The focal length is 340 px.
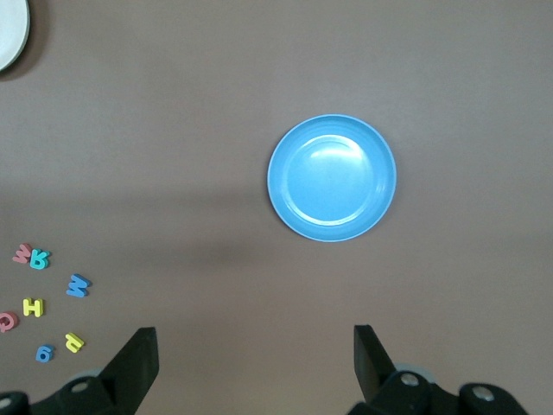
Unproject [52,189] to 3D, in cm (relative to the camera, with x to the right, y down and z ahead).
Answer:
(-38.2, -3.2, 56.0)

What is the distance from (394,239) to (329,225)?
0.365 feet

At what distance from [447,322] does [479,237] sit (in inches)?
6.13

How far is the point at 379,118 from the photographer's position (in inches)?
20.45

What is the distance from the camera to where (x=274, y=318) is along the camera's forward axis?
0.579m

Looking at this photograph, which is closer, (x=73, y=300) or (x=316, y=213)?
(x=316, y=213)

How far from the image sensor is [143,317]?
23.23 inches

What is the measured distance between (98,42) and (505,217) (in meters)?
0.704

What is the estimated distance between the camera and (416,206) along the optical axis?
539mm

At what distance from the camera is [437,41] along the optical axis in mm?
498

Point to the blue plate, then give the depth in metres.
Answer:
(332, 178), 0.533 metres

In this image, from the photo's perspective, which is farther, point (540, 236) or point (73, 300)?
point (73, 300)

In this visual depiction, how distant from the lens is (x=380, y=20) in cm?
49.7

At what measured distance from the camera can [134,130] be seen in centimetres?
53.9

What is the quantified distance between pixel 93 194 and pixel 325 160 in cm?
38.9

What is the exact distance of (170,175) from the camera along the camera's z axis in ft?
1.798

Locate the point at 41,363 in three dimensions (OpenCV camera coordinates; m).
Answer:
(-0.439, 0.286, 0.613)

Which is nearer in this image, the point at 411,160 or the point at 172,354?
the point at 411,160
